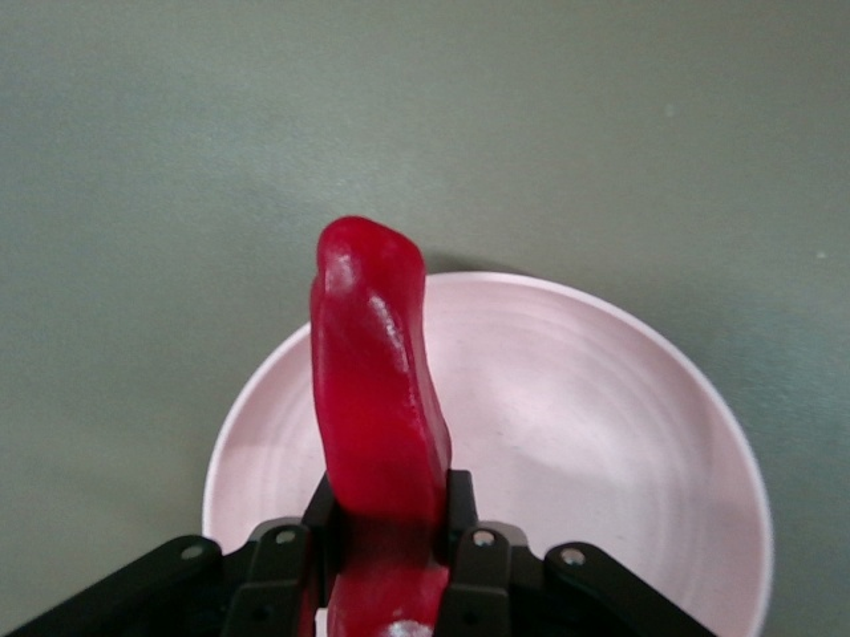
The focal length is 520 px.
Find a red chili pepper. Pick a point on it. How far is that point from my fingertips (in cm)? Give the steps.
Where the fingertips would meet: pixel (396, 518), depth: about 16.4 cm
Red chili pepper: pixel (381, 425), depth: about 12.0 cm
Forward = object depth - fingertip depth = 12.0 - 16.4 = -4.4 cm
Right of the fingertips: about -0.1 cm
Down from the fingertips: about -3.9 cm
Straight-line distance = sqrt(forward^2 + right^2 + down^2) = sqrt((-4.4)^2 + (-0.1)^2 + (-3.9)^2) = 5.9 cm
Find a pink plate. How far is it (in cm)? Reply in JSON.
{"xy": [591, 434], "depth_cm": 19.3}
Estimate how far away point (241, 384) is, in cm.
20.6
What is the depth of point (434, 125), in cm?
18.8
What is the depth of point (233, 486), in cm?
19.0
